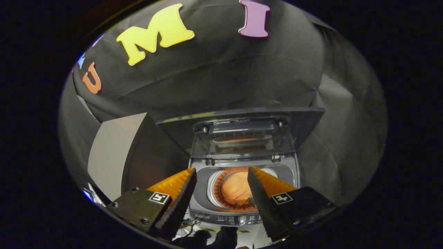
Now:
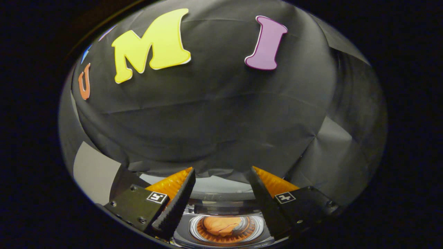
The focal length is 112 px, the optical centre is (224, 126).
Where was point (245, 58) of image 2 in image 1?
[239, 30]
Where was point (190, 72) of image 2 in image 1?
[196, 44]
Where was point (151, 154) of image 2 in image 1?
hidden
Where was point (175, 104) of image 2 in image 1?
[186, 71]
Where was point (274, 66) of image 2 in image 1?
[266, 34]
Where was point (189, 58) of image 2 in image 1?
[193, 35]
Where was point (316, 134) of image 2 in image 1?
[317, 89]
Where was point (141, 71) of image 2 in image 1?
[153, 50]
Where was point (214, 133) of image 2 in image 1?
[224, 93]
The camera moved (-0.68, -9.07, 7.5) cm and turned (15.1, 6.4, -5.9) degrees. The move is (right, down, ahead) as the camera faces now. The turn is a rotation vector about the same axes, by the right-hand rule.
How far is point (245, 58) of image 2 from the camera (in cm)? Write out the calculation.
Same point in image 1: (239, 30)
Lens distortion: too large to triangulate
Depth by eye ≈ 30.0 cm
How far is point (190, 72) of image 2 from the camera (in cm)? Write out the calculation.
Same point in image 1: (196, 44)
Lens distortion: too large to triangulate
Depth by eye ≈ 31.6 cm
